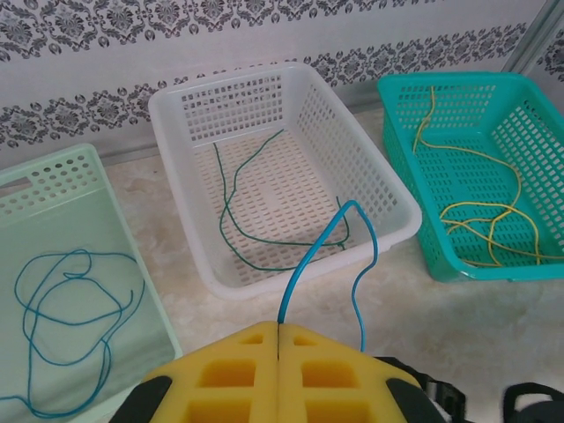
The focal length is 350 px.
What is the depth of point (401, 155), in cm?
48.3
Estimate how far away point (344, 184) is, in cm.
51.2
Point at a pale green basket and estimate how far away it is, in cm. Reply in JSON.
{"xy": [53, 176], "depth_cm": 47.5}
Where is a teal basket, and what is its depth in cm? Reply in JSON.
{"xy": [441, 81], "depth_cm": 55.4}
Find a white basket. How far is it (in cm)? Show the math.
Location: (370, 176)
Opposite edges: (177, 204), (374, 143)
Size in the image = √((374 - 177)² + (204 - 143)²) = 206 px
Actual size ≈ 26.3 cm
Depth = focal length × actual size / size in the image = 350 × 26.3 / 206 = 44.7 cm
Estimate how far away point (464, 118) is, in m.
0.610
